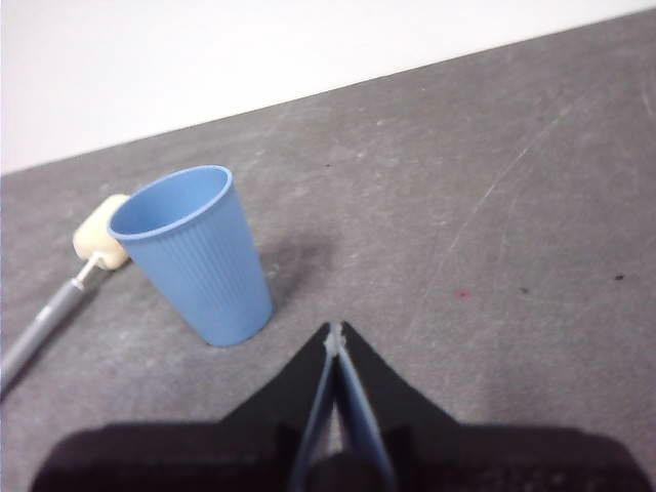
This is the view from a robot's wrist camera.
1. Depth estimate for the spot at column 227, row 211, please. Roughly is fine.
28 centimeters
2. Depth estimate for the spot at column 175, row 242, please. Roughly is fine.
26 centimeters
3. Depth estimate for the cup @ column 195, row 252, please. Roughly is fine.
27 centimeters
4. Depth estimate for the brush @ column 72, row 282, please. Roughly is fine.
42 centimeters
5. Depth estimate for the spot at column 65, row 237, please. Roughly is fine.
59 centimeters
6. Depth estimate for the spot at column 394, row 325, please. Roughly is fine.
30 centimeters
